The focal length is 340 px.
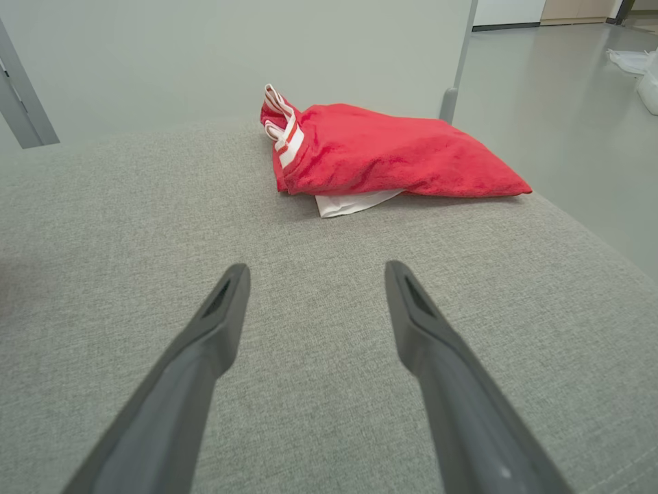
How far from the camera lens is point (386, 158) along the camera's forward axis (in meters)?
0.251

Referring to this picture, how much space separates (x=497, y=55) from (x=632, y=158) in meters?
1.374

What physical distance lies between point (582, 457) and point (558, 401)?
0.026 meters

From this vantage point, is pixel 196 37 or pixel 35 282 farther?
pixel 196 37

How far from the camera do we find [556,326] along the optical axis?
20.6 cm

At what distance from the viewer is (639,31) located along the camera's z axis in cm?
278.4

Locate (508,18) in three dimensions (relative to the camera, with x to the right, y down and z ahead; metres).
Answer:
(1.522, -1.943, 2.906)

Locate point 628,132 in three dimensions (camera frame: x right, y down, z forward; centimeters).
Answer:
(122.9, -47.0, 142.9)

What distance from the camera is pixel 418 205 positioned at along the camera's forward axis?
27.6cm

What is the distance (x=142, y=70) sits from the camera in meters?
0.631

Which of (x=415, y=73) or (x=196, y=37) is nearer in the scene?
(x=196, y=37)

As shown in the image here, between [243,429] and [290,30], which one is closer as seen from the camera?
[243,429]

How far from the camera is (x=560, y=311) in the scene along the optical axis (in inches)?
8.40

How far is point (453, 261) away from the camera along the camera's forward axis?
0.234 m

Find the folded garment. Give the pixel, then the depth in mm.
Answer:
(393, 151), 258 mm

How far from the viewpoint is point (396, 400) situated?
0.552 feet

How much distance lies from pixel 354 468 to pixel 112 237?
0.691 feet

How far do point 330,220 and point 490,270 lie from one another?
0.374ft
